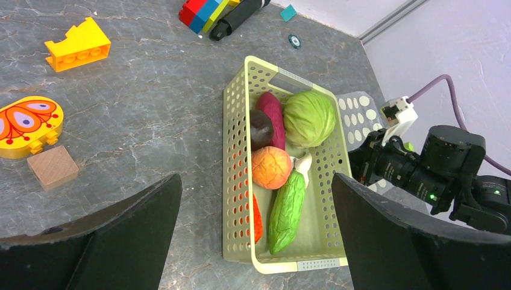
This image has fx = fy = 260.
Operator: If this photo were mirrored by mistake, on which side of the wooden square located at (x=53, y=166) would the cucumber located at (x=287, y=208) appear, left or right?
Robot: left
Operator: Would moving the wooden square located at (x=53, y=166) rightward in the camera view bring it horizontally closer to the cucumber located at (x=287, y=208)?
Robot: yes
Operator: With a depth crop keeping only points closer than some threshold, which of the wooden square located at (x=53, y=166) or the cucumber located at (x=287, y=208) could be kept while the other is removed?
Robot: the wooden square
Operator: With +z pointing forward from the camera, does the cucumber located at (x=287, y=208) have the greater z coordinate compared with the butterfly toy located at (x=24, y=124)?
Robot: yes
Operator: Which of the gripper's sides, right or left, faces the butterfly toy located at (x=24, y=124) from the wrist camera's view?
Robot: left
